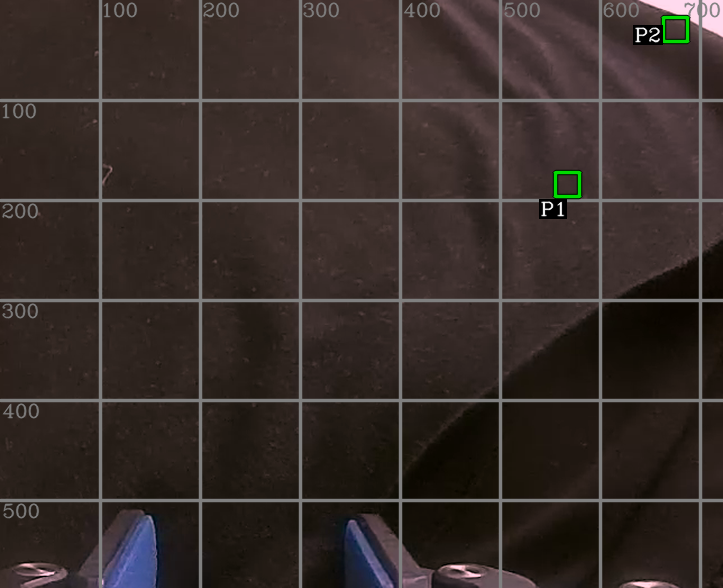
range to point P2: 27.6cm.
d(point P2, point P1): 10.0cm.
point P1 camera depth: 22.3cm.
